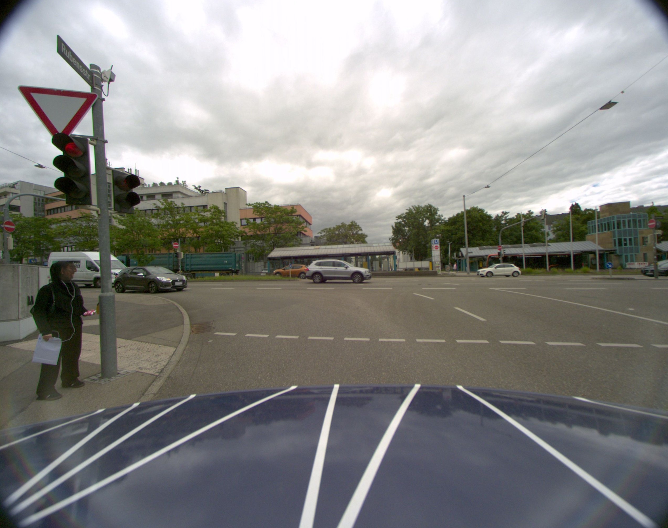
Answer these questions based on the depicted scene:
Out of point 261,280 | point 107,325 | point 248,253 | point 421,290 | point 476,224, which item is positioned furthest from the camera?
point 476,224

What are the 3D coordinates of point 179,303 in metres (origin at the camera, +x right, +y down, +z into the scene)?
(-6.23, 1.60, 9.74)

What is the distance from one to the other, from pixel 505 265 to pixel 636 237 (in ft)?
108

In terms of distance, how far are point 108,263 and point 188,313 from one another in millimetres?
16997

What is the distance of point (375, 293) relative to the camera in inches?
413

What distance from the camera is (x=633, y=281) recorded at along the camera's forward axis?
43.5 feet

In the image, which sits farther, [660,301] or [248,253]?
[248,253]

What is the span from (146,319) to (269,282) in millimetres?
13231

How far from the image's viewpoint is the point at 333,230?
4250 centimetres

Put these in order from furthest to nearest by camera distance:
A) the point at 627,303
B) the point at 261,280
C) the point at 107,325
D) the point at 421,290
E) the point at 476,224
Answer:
the point at 476,224 → the point at 261,280 → the point at 421,290 → the point at 627,303 → the point at 107,325

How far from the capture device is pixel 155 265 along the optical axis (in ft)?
111

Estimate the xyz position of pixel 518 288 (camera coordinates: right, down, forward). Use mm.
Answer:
(8852, 1159, 11317)

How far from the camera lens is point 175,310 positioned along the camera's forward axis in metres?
7.90

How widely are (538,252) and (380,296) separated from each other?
42.8m

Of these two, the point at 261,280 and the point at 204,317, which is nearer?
the point at 204,317

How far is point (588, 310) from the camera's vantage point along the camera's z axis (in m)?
6.16

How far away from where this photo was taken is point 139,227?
25.6 meters

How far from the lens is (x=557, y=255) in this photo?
112 ft

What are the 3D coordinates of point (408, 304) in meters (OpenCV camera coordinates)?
(2.51, 1.36, 7.97)

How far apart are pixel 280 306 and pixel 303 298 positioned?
1.80 metres

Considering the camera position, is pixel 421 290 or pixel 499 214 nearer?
pixel 421 290

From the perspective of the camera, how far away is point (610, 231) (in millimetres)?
38553

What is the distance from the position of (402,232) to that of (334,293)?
68.0 metres
